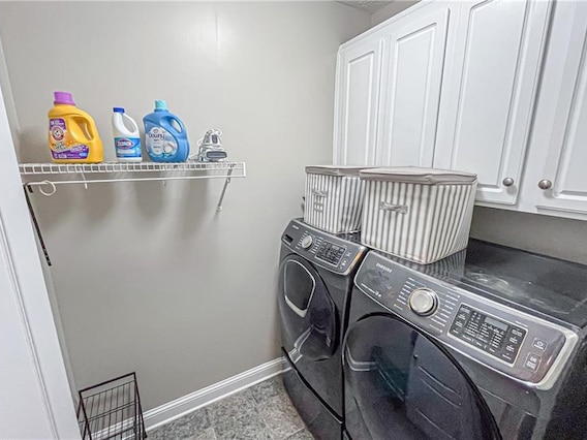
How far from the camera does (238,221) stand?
1566 millimetres

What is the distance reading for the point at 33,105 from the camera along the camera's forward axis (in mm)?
1039

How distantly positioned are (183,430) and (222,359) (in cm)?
40

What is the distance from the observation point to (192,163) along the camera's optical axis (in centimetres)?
117

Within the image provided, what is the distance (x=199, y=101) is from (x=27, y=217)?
87 cm

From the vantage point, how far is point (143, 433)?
1385 mm

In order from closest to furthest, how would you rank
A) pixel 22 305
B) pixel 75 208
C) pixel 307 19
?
pixel 22 305 < pixel 75 208 < pixel 307 19

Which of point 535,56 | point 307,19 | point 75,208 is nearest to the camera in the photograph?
point 535,56

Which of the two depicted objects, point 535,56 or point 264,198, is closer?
point 535,56

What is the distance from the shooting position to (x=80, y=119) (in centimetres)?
98

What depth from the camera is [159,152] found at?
3.61 feet

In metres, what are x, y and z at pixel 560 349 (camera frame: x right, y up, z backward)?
(0.57, -0.27, -0.59)

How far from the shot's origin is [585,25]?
0.78 metres

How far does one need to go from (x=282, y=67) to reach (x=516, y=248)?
146cm

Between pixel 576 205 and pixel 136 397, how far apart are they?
78.6 inches

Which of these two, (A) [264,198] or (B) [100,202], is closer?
(B) [100,202]

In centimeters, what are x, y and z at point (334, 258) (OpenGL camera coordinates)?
(17, -16, -115)

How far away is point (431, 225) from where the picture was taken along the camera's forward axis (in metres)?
0.93

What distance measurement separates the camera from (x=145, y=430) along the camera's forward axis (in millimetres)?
1468

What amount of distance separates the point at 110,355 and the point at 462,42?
2112mm

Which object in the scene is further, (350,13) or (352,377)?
(350,13)

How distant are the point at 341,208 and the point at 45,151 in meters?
1.26

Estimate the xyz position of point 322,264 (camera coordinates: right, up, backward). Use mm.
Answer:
(127, -194, -1182)
